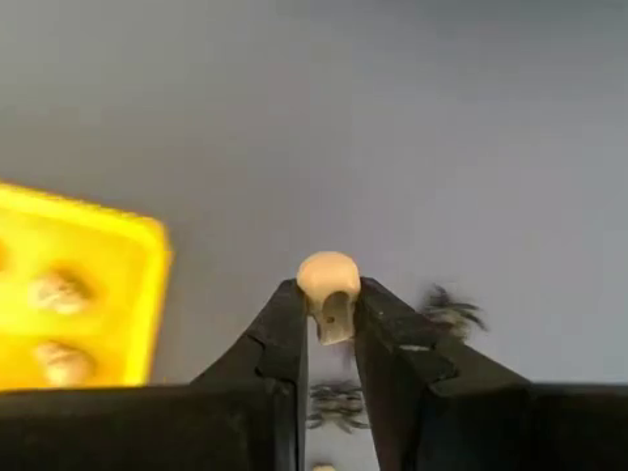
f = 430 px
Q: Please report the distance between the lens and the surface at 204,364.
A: about 18.9cm
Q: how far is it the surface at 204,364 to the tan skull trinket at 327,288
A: about 11.4cm
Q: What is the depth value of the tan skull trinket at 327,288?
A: about 9.9cm
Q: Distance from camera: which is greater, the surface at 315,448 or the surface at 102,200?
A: the surface at 315,448
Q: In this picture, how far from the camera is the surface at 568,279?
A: about 19.3cm
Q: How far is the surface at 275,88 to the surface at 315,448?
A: about 16.3cm
